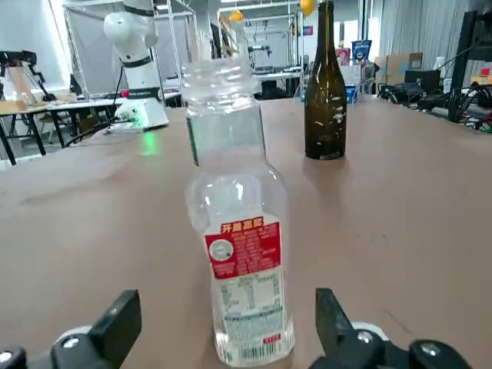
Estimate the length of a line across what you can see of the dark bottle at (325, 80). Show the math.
Actual span ≈ 6.6 cm
Edge pixels: (309, 80), (343, 80)
Span in the image = 343 − 309 = 34 px
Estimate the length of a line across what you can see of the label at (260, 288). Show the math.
Actual span ≈ 3.8 cm
Edge pixels: (220, 296), (282, 284)
Span in the image = √((282 − 220)² + (296 − 284)²) = 63 px
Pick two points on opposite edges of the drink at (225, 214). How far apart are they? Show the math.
Actual span ≈ 5.4 cm
Edge pixels: (192, 221), (286, 202)
Span in the image = √((286 − 192)² + (221 − 202)²) = 96 px
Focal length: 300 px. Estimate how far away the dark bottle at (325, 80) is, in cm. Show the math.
Distance = focal length × actual span ÷ span in the image = 300 × 6.6 ÷ 34 = 58.2 cm
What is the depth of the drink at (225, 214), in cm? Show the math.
Distance = focal length × actual span ÷ span in the image = 300 × 5.4 ÷ 96 = 16.9 cm
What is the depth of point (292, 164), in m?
0.608
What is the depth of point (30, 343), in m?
0.243
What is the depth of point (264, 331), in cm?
19.3
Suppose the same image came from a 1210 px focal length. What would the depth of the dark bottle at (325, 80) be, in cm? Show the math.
Distance = focal length × actual span ÷ span in the image = 1210 × 6.6 ÷ 34 = 234.9 cm
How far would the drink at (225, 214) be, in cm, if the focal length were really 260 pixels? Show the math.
Distance = focal length × actual span ÷ span in the image = 260 × 5.4 ÷ 96 = 14.6 cm
